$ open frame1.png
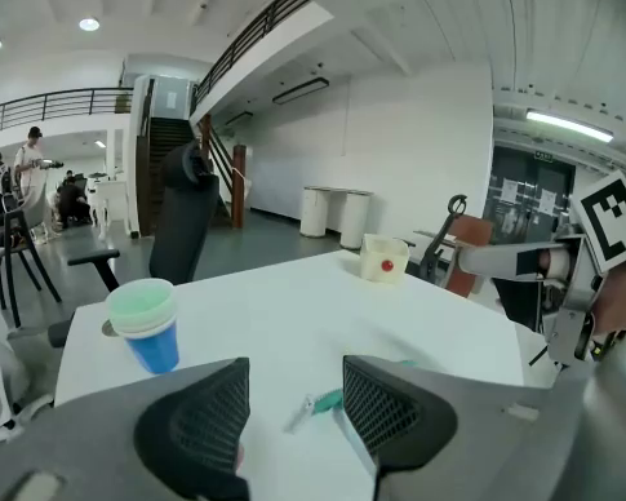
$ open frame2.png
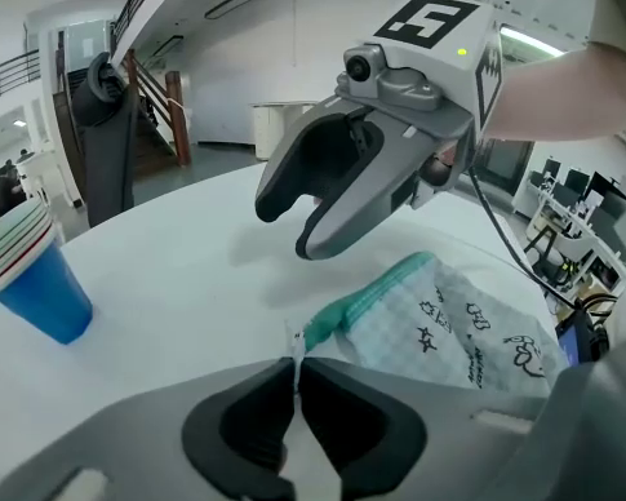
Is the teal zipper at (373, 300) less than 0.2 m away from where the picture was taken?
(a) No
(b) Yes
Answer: (b)
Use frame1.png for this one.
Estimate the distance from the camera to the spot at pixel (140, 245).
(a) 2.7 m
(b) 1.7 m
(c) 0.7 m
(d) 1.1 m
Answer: (b)
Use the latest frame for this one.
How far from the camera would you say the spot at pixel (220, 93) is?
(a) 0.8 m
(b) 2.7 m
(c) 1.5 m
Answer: (b)
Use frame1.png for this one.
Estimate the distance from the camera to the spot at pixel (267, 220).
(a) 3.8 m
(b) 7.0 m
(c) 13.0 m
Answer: (a)
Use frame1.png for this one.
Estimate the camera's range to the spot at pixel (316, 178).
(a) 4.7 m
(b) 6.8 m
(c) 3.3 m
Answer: (c)
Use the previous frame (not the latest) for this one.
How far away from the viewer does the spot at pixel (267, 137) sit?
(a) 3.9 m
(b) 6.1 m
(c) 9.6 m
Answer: (a)
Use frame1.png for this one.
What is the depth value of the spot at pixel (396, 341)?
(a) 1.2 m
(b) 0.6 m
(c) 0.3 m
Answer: (c)
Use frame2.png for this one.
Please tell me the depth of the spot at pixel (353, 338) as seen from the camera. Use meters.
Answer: 0.1 m
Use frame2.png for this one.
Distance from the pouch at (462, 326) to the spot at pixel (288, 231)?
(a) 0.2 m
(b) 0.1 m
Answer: (a)
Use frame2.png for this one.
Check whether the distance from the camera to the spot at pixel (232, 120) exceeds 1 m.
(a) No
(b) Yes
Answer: (b)
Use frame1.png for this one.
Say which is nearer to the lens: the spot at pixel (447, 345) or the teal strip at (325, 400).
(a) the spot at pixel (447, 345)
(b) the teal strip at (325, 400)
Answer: (b)
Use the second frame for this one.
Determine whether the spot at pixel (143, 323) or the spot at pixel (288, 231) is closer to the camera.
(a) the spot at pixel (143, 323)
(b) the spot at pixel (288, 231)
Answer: (a)
